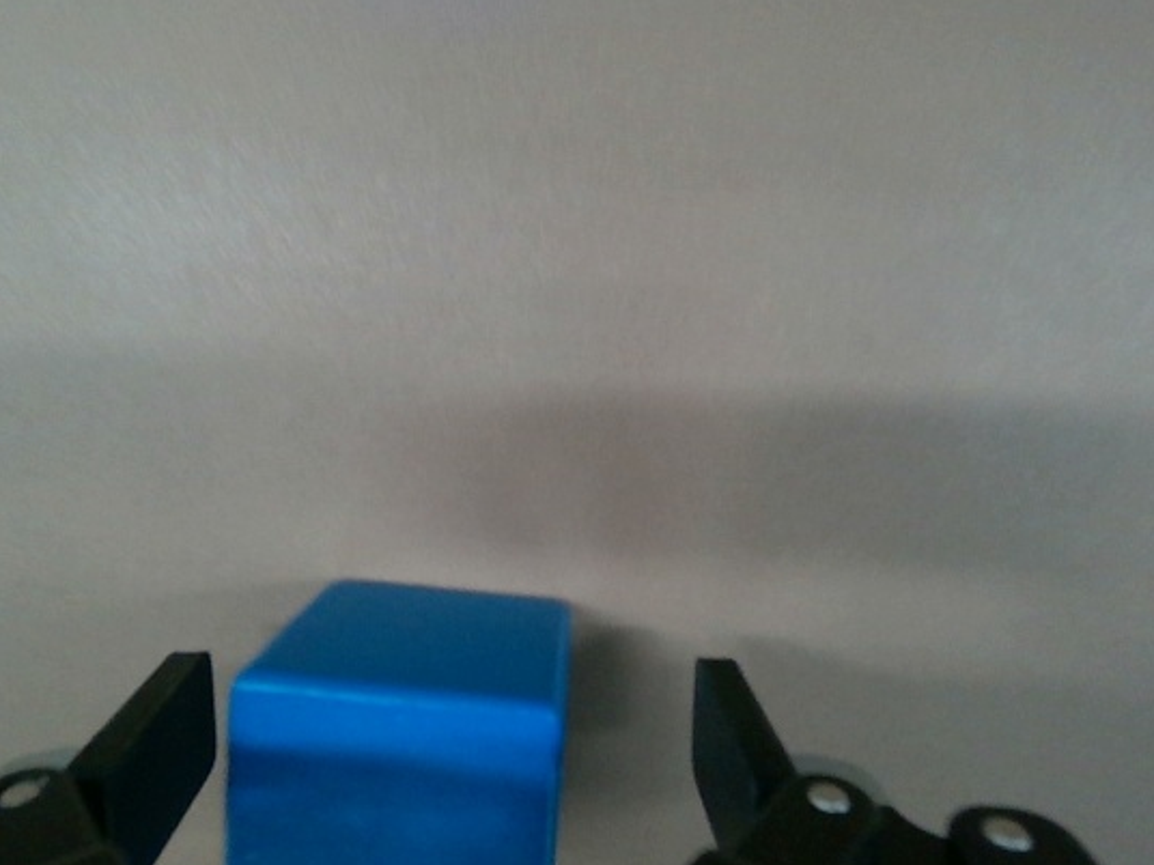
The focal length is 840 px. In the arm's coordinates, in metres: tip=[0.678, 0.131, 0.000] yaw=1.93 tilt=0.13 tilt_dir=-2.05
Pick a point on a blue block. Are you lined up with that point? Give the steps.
Blue block: pixel (399, 719)
Spot straight below the gripper: (463, 680)
Offset right in the picture ≈ -0.002 m
Offset up in the picture ≈ 0.011 m (measured in the arm's xy plane; from this camera angle, the point appears below the landing spot)
Picture right, in the arm's axes = (cos(yaw), sin(yaw)) = (cos(1.93), sin(1.93)) = (-0.352, 0.936)
Picture up, in the arm's axes = (-sin(yaw), cos(yaw)) = (-0.936, -0.352)
Move = offset right × picture right + offset up × picture up = -0.002 × (-0.352, 0.936) + 0.011 × (-0.936, -0.352) = (-0.010, -0.006) m
New position = tip + move = (0.678, 0.131) + (-0.010, -0.006) = (0.668, 0.125) m
Length of the move = √((-0.010)² + (-0.006)²) = 0.012 m
Lined up (within 0.02 m)? 0.012 < 0.02, so yes
